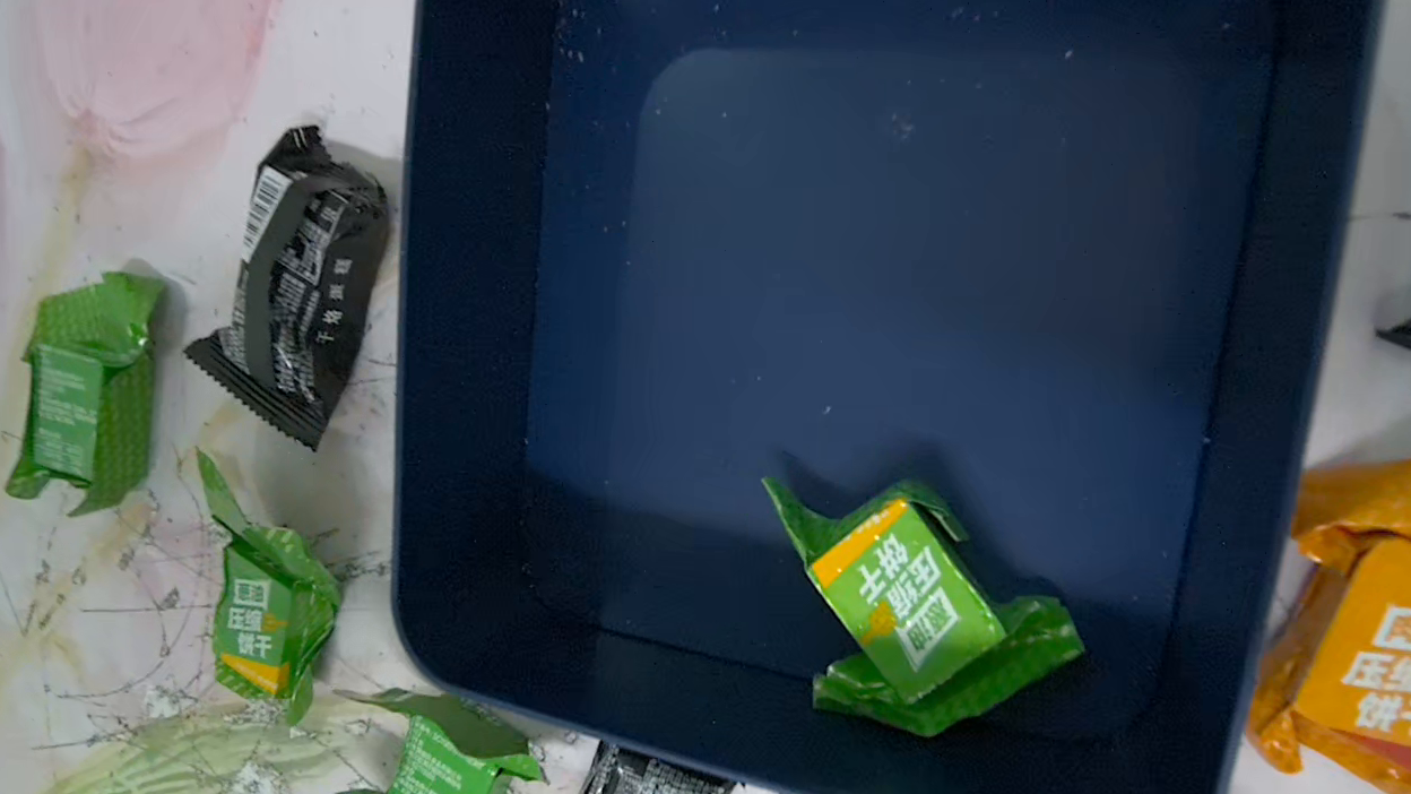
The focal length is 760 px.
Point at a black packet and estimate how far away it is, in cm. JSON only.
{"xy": [280, 357], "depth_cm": 23.3}
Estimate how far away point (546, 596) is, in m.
0.238
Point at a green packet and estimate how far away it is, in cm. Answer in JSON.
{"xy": [92, 352], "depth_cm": 26.8}
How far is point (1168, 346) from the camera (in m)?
0.183
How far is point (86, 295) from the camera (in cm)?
27.9
